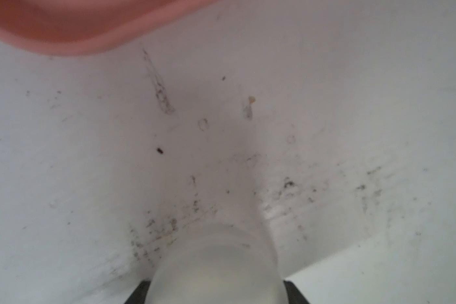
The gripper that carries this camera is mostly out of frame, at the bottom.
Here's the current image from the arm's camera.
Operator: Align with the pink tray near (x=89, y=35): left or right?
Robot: left
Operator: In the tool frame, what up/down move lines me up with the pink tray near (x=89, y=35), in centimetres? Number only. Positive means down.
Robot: -9.2
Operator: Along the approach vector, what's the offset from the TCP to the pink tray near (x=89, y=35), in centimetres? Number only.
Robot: 1.2
